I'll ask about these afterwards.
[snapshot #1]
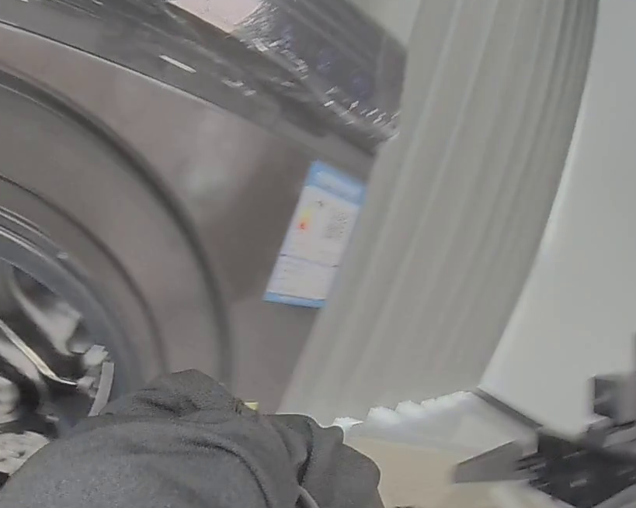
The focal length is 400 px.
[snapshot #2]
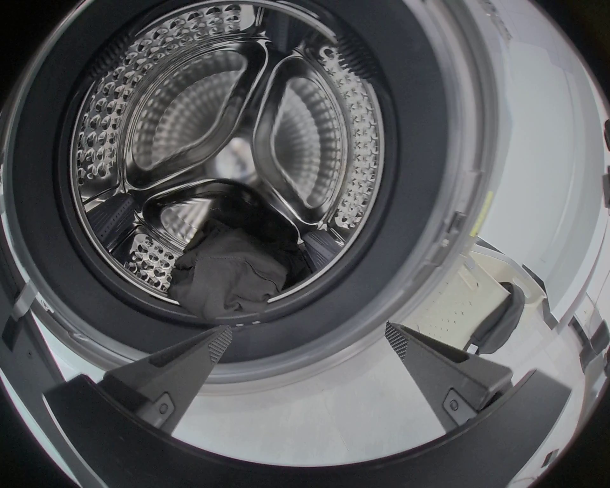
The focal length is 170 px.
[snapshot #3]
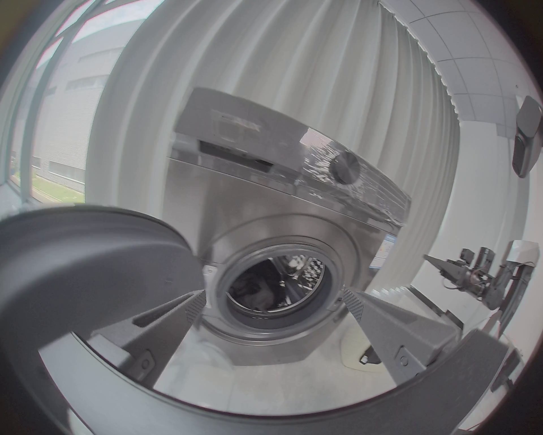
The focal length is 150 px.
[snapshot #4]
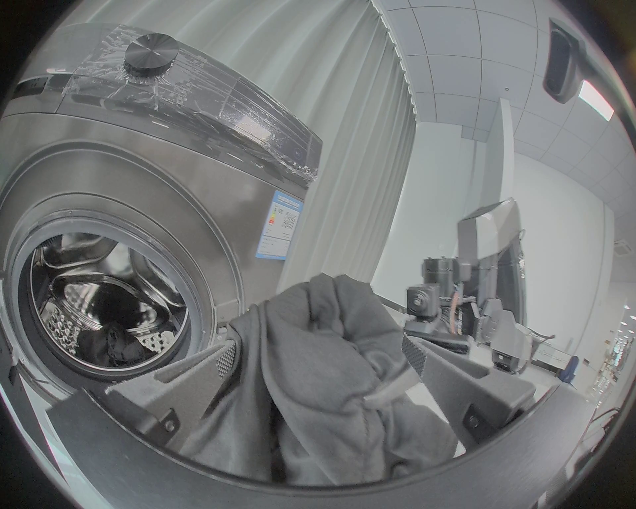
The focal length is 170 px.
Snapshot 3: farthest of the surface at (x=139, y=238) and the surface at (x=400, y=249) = the surface at (x=400, y=249)
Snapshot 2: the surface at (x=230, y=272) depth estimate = 0.6 ft
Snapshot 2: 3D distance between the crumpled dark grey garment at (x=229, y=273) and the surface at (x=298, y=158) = 0.9 ft
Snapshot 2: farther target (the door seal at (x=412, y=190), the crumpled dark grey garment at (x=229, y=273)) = the crumpled dark grey garment
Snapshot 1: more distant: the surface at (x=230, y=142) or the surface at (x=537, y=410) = the surface at (x=537, y=410)
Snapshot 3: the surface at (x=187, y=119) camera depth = 0.6 ft
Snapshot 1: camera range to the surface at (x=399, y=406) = 5.5 ft
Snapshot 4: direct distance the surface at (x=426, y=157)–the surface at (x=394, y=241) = 4.3 ft
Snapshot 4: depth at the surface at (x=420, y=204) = 6.7 ft
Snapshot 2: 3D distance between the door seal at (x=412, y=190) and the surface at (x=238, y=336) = 0.7 ft
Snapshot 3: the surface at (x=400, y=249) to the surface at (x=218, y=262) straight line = 5.4 ft
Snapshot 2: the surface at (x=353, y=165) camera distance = 1.2 ft
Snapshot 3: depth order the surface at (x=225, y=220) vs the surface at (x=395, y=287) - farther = the surface at (x=395, y=287)
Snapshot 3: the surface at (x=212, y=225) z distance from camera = 0.8 ft
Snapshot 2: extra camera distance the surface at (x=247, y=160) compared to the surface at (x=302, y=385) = 0.3 ft
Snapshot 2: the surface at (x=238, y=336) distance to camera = 0.5 ft
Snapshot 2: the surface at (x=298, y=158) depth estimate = 1.1 ft
